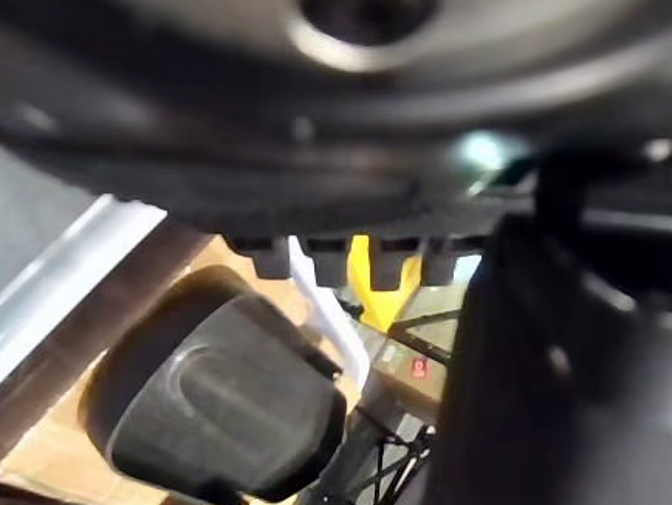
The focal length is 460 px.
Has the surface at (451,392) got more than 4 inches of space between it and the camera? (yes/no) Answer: No.
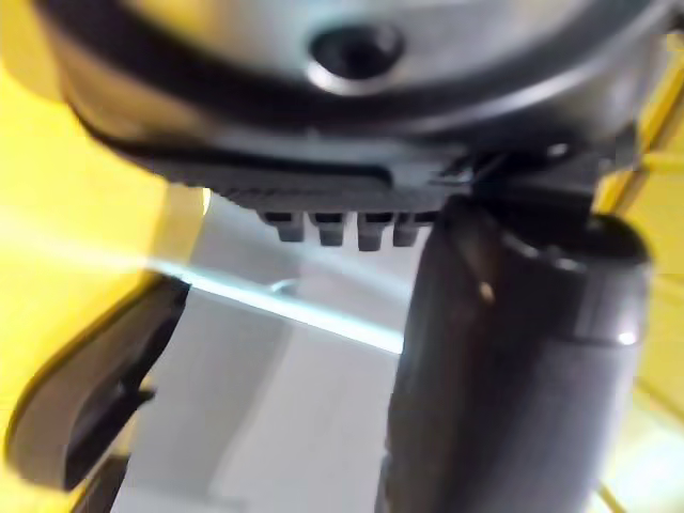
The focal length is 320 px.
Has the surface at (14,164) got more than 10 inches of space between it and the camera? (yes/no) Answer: No.
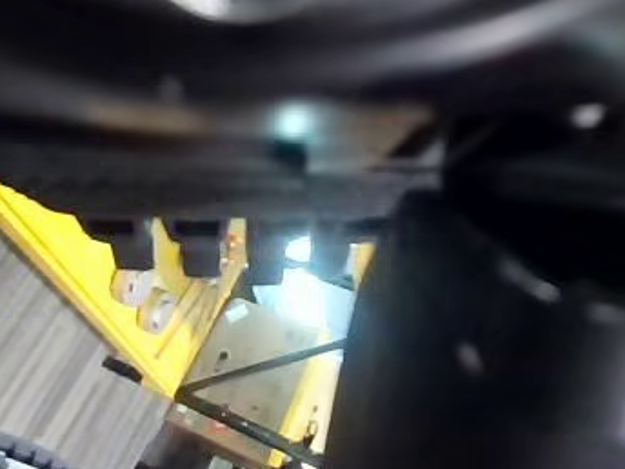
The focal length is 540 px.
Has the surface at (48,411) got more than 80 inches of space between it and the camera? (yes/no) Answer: No.
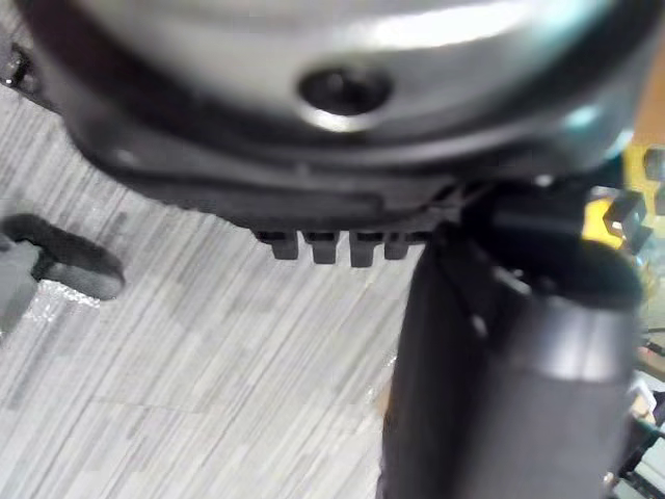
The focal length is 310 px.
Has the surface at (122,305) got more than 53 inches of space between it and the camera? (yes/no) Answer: No.
